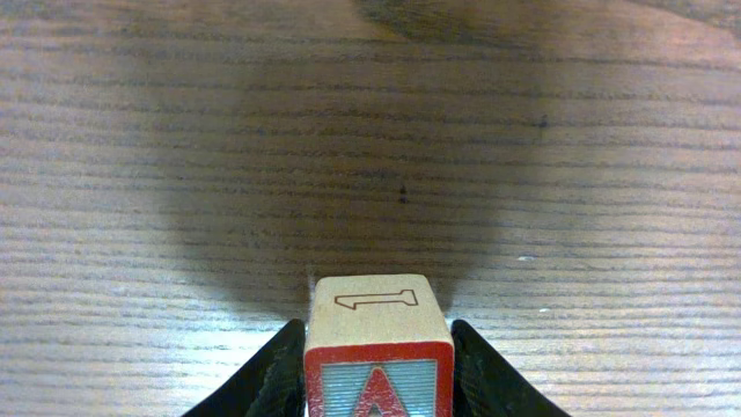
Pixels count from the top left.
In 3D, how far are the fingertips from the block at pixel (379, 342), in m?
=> 0.025 metres
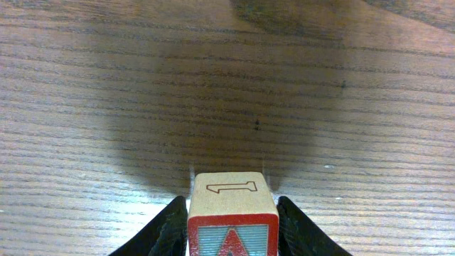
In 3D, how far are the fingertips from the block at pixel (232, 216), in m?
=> 0.025 metres
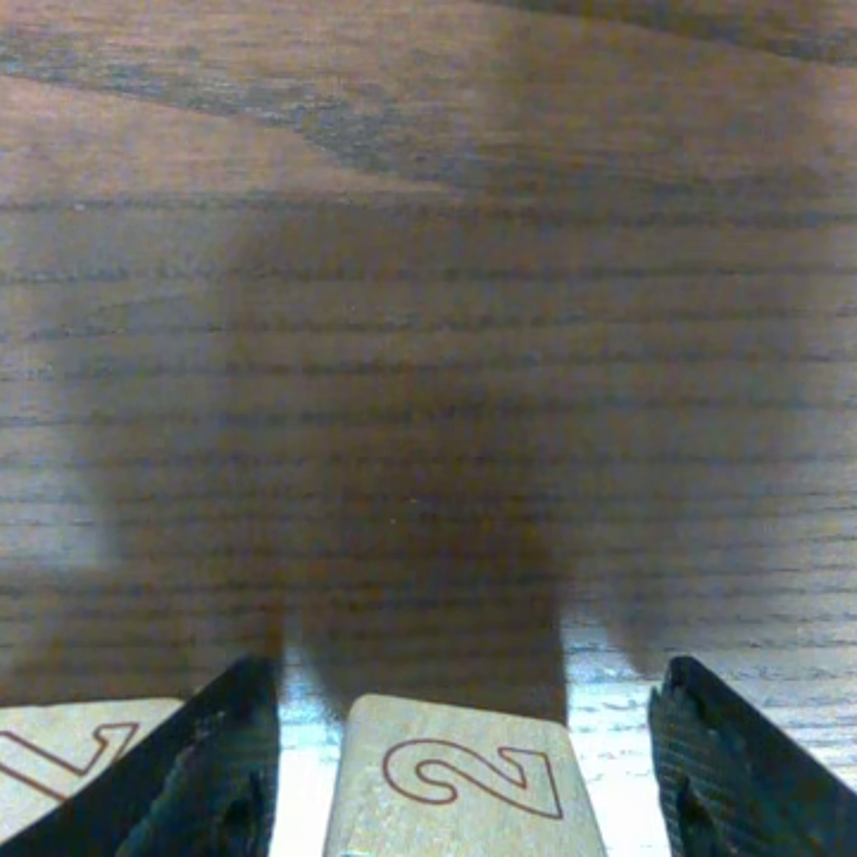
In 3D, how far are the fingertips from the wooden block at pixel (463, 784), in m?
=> 0.011 metres
